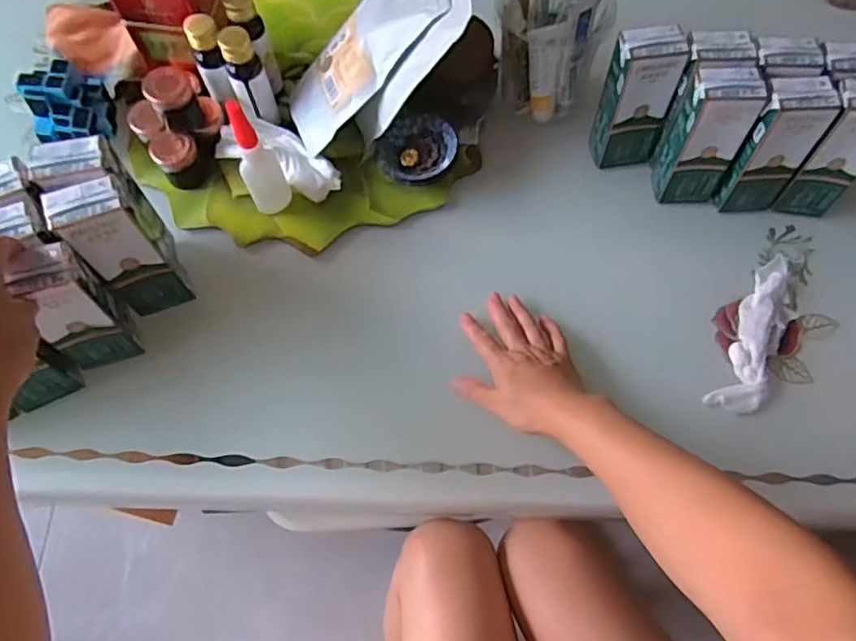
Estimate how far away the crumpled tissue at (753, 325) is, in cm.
57.0
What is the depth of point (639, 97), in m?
0.554
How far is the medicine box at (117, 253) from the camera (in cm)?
50.4
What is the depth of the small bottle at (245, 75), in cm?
57.4
